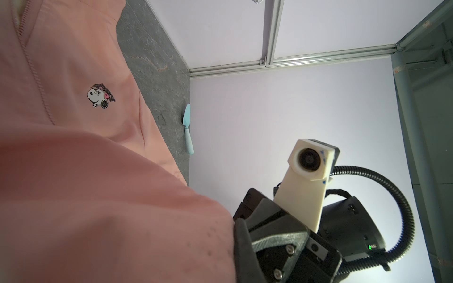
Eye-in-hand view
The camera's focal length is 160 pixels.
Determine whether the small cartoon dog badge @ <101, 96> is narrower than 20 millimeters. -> No
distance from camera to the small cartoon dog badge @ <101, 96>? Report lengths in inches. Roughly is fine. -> 10 inches
